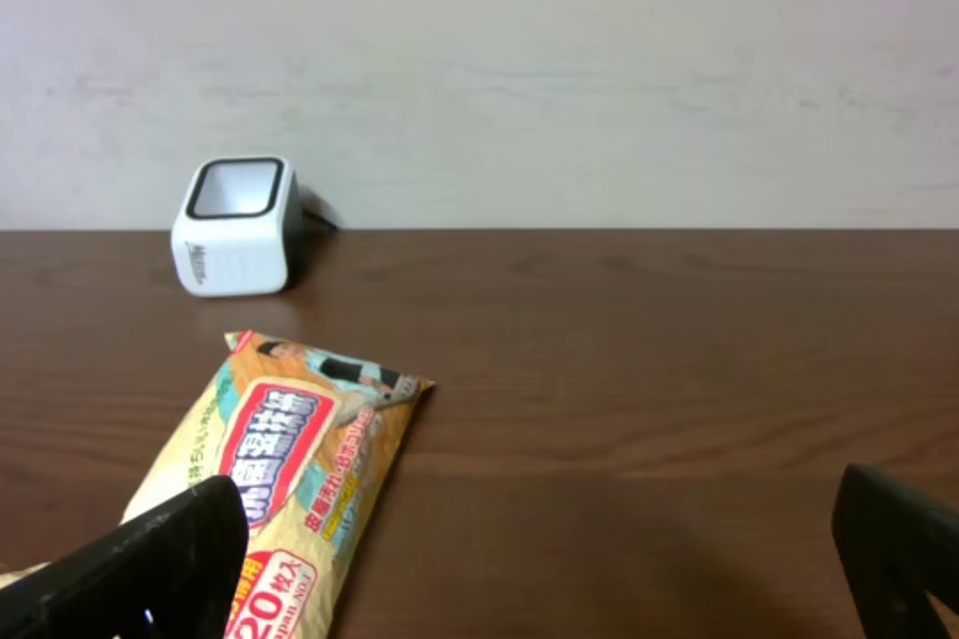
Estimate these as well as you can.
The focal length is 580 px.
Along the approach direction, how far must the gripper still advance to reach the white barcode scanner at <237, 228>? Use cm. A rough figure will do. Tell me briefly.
Roughly 37 centimetres.
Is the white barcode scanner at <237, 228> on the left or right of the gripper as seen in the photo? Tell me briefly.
Easy: left.
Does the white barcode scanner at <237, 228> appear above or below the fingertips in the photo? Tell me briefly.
In the photo, the white barcode scanner at <237, 228> is above the fingertips.
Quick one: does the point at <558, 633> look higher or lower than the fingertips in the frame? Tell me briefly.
In the frame, the point at <558, 633> appears lower than the fingertips.
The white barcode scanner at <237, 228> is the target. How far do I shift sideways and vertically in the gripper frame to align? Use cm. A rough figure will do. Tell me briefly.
Shift 24 centimetres left and 6 centimetres down.
